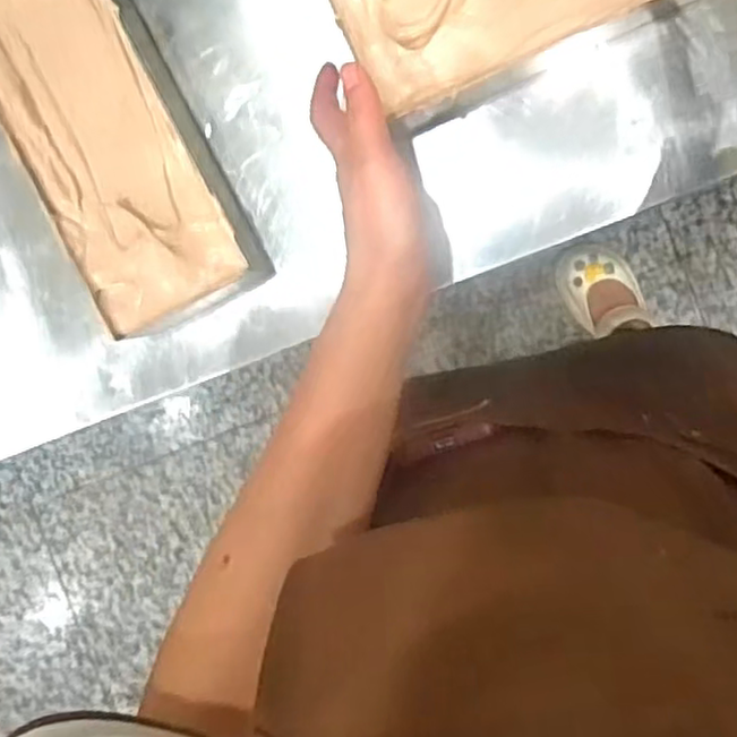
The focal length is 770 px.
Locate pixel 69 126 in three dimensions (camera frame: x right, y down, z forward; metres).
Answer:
(-0.190, -0.157, 0.488)

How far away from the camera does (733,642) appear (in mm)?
247

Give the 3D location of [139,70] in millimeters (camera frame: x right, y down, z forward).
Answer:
(-144, -190, 479)

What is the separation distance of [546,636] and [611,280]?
1082 millimetres

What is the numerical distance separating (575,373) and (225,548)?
0.883 feet

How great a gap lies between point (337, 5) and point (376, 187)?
0.547 ft

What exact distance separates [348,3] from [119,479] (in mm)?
1145

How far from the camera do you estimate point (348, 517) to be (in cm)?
37.2

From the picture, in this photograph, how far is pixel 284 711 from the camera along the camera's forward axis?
24.7 centimetres

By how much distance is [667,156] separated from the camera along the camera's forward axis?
0.499 meters

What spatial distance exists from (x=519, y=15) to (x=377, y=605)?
0.362 m

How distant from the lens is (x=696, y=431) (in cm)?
46.0

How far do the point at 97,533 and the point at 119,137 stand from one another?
1.120m

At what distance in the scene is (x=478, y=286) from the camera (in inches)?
51.67

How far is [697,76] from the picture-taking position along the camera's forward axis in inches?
19.80

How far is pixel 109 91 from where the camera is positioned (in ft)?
1.571

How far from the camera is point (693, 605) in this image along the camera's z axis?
0.851 feet

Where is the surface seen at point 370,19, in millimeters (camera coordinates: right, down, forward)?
(2, -220, 466)
